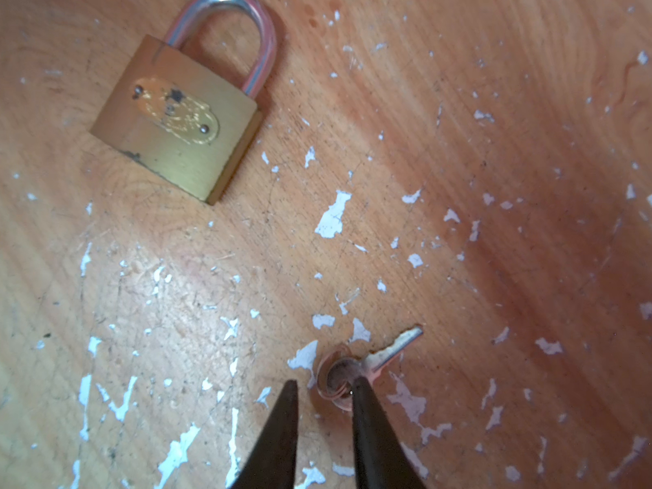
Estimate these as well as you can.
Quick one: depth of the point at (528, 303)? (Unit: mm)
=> 115 millimetres
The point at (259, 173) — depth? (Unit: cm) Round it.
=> 11 centimetres
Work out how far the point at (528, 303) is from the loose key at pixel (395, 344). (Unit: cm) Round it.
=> 6 centimetres
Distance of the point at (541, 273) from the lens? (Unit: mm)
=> 115 millimetres
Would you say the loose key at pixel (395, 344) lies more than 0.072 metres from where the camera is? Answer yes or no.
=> yes
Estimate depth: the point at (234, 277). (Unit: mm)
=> 111 millimetres
